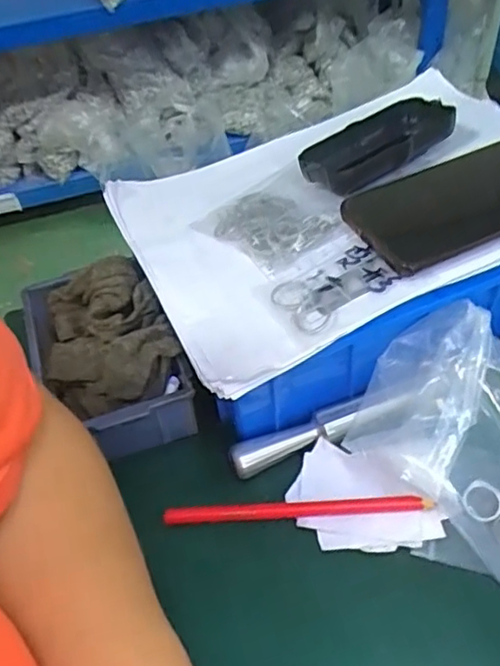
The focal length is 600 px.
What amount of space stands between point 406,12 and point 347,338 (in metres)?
1.687

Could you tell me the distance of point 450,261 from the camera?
346 mm

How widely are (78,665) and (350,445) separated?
0.216 metres

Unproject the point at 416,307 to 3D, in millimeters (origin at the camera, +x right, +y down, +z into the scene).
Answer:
(98, -15, 353)

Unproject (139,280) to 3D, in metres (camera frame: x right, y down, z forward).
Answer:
(-0.079, -0.037, 0.427)

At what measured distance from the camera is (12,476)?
0.230 meters

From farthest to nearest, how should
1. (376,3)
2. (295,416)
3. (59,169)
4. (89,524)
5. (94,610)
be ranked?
(59,169) > (376,3) > (295,416) > (89,524) > (94,610)

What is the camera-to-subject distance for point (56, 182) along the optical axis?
2.087 meters

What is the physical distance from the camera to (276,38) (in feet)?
6.159

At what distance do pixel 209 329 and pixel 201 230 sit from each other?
0.093 m

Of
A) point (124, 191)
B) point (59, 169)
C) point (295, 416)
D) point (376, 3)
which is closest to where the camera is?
point (295, 416)

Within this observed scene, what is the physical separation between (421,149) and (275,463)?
0.779 ft

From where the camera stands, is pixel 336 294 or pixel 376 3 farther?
pixel 376 3

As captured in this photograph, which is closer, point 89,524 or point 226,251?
point 89,524

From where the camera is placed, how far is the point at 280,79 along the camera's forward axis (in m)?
1.891

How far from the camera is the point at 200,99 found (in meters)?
2.017

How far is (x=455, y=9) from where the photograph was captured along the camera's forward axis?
160.4 cm

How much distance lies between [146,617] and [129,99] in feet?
7.445

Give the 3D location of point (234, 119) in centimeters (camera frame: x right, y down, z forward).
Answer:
(-5.1, -70.2, 196.8)

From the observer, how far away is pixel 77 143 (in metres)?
2.145

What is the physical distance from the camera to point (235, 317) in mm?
356

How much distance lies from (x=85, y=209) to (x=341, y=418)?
1946mm

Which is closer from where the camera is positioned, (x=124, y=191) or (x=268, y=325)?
(x=268, y=325)
